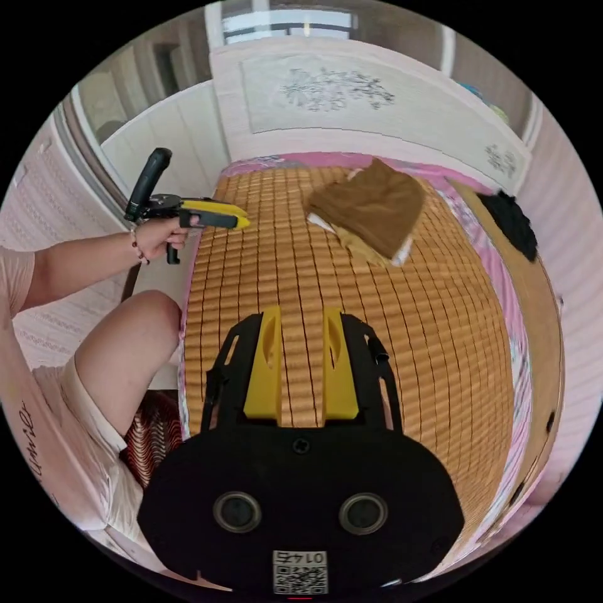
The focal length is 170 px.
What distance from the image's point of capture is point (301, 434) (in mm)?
46

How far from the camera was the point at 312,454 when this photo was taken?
0.040 metres

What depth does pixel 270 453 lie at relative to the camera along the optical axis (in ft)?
0.132
